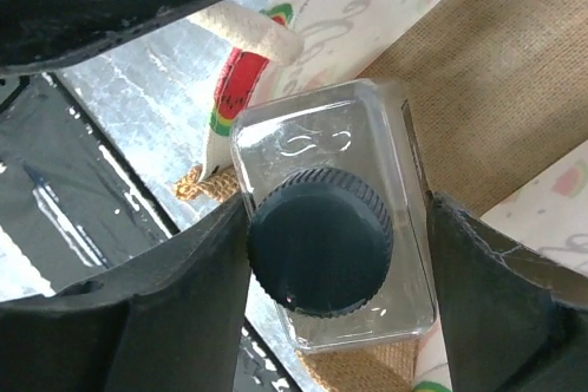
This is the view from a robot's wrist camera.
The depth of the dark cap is 11 cm.
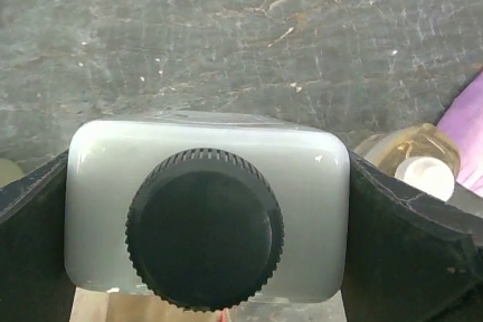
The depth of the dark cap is 9 cm.
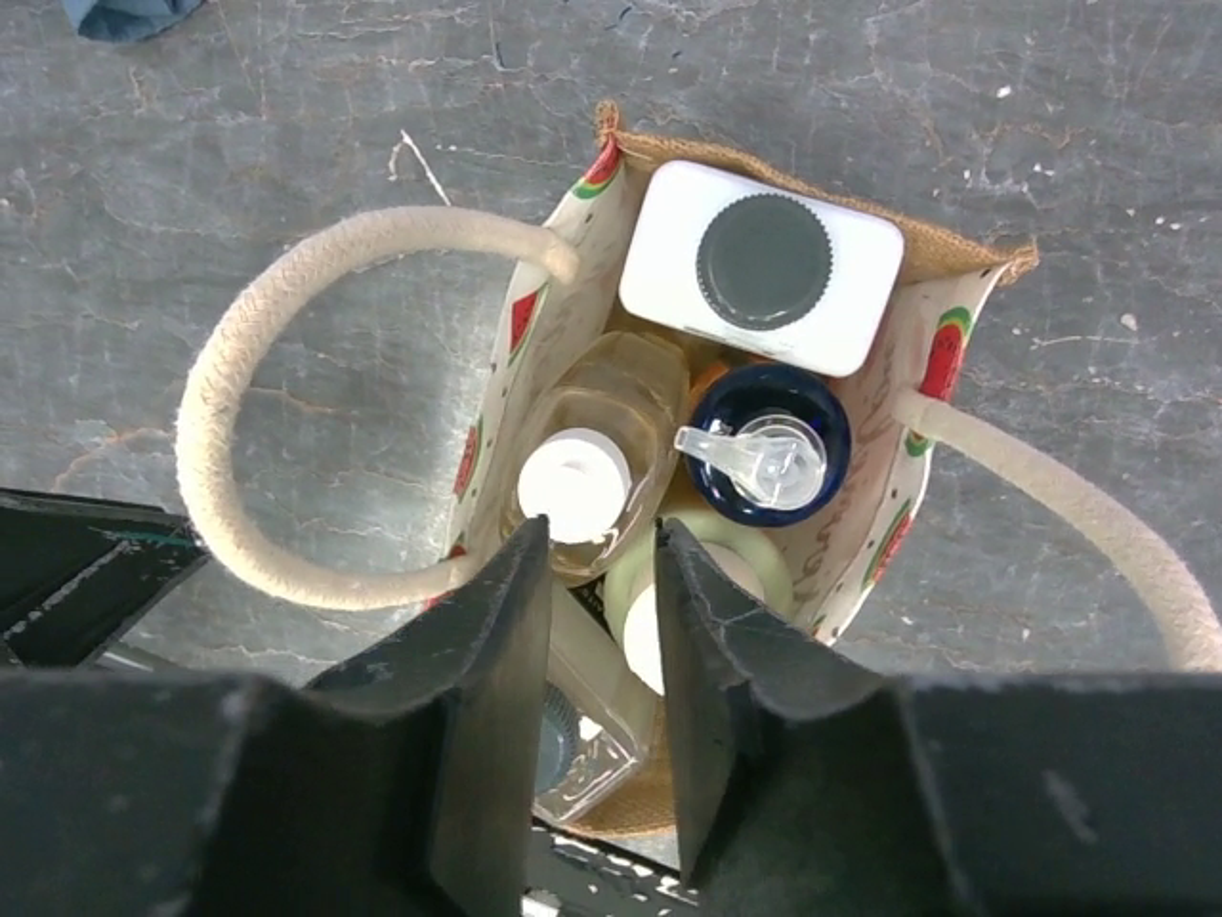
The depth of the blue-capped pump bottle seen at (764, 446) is 21 cm.
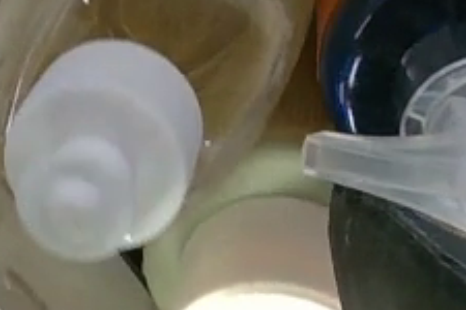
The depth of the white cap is 12 cm.
